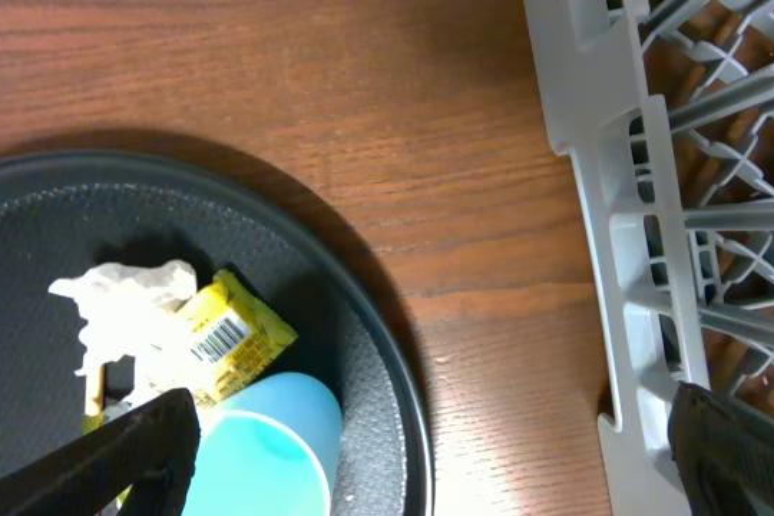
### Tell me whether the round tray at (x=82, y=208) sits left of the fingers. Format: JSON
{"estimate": true}

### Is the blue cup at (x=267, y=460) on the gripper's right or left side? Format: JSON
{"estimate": "left"}

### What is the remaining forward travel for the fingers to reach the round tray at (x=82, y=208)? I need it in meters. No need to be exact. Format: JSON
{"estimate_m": 0.17}

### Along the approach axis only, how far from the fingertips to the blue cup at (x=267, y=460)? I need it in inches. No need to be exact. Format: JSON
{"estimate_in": 4}

